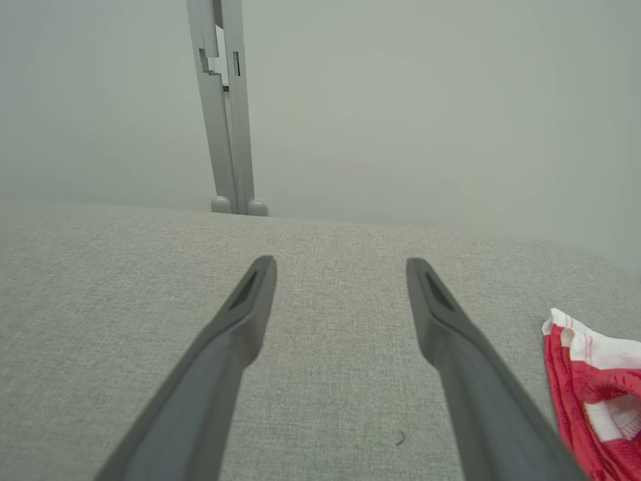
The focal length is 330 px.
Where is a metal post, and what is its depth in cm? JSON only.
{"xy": [226, 106], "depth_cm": 56.3}
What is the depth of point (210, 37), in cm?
50.3
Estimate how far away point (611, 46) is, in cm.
48.6
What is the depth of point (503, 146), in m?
0.580
